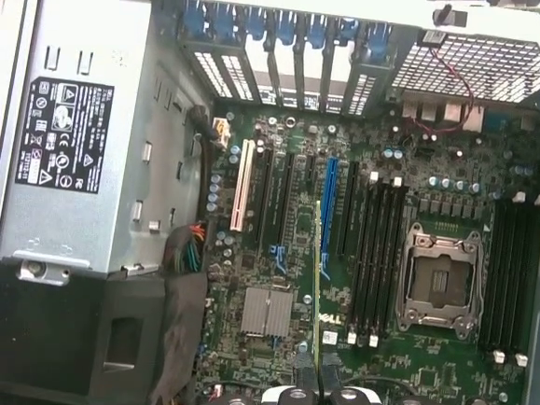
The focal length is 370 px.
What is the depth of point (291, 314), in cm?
35.1
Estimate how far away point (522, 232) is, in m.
0.35
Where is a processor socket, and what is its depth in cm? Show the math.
Position in the image: (440, 271)
Opposite edges: (436, 326), (448, 237)
Size in the image = sqrt((448 - 436)**2 + (326 - 237)**2) = 90 px
Physical size ~ 8.4 cm
Depth = focal length * physical size / size in the image = 370 * 8.4 / 90 = 34.5 cm
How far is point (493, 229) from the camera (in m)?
0.35
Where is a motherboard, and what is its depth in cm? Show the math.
Position in the image: (411, 271)
Opposite edges: (206, 237), (531, 272)
Size in the image = sqrt((531 - 206)**2 + (272 - 237)**2) = 327 px
Physical size ~ 30.8 cm
Depth = focal length * physical size / size in the image = 370 * 30.8 / 327 = 34.9 cm
